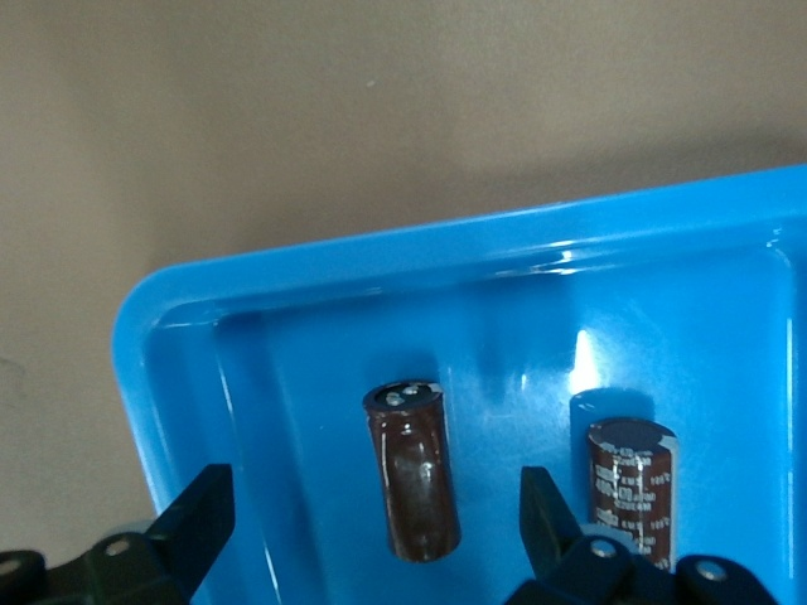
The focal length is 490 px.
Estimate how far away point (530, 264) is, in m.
0.166
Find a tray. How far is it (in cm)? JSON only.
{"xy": [660, 293], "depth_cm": 17.1}
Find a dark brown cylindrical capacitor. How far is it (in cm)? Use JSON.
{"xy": [405, 410], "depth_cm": 16.5}
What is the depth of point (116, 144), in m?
0.193
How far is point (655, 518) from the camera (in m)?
0.161
